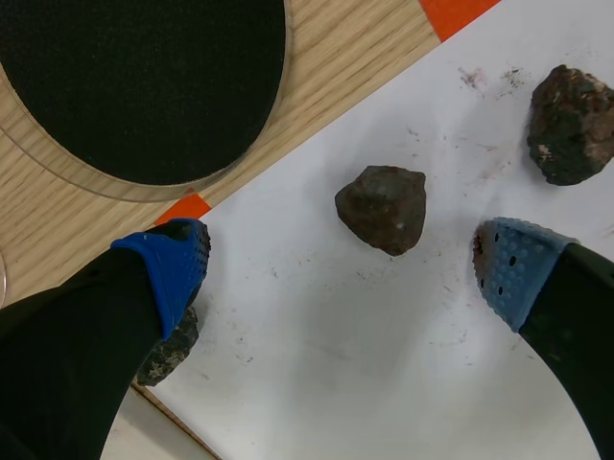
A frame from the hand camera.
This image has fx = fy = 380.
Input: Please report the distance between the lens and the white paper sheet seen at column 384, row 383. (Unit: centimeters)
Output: About 14.5 cm from the camera.
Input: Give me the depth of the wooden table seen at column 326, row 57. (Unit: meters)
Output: I'd say 0.100 m.
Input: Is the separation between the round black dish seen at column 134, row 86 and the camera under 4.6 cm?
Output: no
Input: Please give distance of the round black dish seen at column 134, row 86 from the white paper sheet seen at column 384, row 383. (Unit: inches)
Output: I'd say 5.2 in.
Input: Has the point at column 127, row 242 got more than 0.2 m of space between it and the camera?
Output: no
